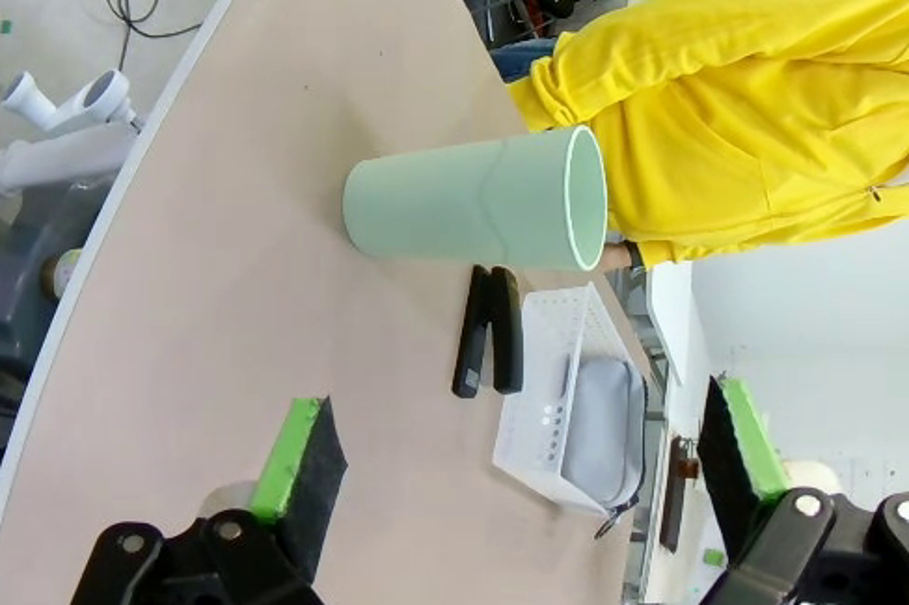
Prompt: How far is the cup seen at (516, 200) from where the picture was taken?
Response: 37.9 centimetres

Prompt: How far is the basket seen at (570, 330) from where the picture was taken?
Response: 67.9 centimetres

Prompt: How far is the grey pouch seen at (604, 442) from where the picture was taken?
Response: 75.7 centimetres

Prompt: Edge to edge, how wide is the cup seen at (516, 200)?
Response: 7.2 centimetres

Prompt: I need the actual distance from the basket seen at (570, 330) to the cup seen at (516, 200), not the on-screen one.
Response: 33.2 centimetres

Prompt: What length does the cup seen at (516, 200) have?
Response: 17.5 centimetres

